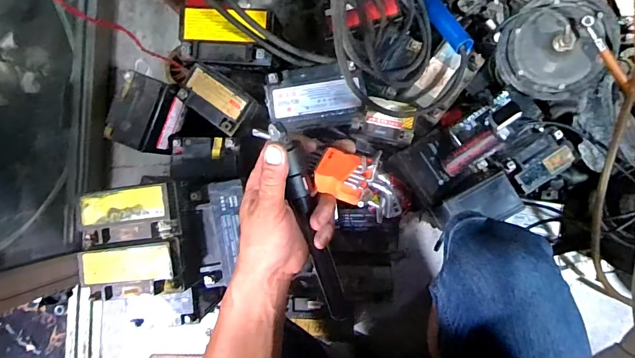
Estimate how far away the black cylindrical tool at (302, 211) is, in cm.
41.4
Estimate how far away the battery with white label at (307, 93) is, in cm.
64.2
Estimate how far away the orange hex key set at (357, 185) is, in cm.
39.2
